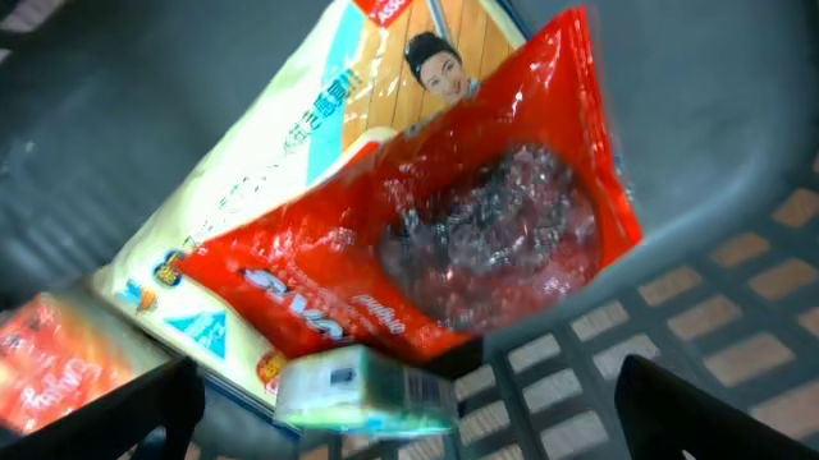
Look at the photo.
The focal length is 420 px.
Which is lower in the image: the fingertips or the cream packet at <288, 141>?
The fingertips are lower in the image.
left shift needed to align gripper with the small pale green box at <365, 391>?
yes
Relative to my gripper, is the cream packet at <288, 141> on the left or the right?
To bring the tool in line with the cream packet at <288, 141>, nudge it left.
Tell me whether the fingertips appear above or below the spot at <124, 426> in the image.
The fingertips appear above the spot at <124, 426> in the image.
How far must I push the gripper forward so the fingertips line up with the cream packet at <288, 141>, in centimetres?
In the pointing direction, the distance still to close between the jaws and the cream packet at <288, 141> is 8.1 centimetres.
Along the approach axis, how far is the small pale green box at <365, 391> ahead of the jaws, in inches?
In the pointing direction, the distance still to close between the jaws and the small pale green box at <365, 391> is 1.7 inches.
